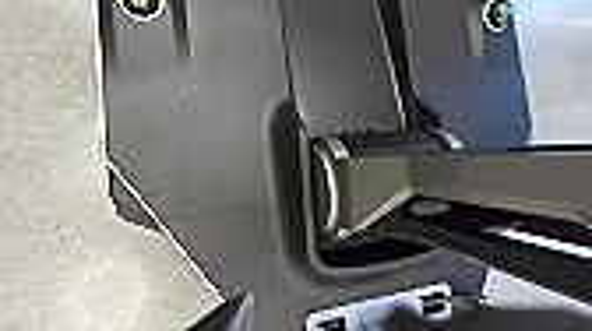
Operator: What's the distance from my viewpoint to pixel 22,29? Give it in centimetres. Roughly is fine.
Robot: It's about 59 centimetres away.
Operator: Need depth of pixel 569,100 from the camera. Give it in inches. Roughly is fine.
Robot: That's 40 inches.
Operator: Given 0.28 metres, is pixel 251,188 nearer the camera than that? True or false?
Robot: false
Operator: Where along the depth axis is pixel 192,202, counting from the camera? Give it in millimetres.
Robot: It's roughly 378 millimetres from the lens.
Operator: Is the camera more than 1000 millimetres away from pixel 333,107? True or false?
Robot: false
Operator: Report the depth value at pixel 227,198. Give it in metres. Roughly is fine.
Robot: Close to 0.39 metres.
